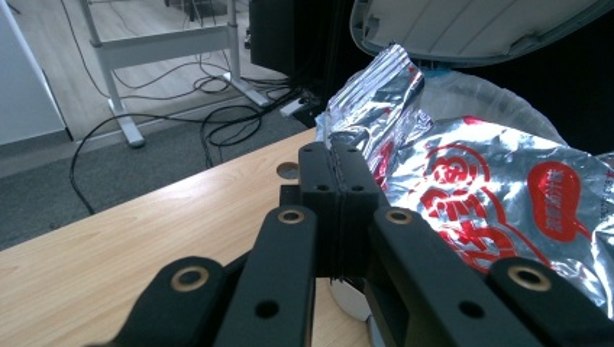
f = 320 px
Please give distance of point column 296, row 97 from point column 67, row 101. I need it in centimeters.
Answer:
about 136.0 centimeters
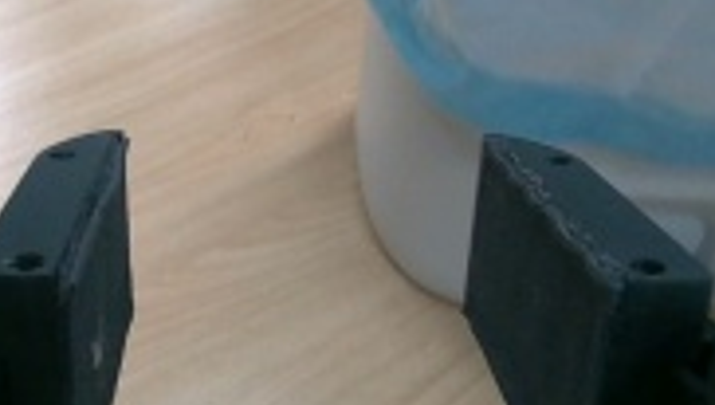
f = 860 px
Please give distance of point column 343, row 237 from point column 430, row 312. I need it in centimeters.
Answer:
about 5.1 centimeters
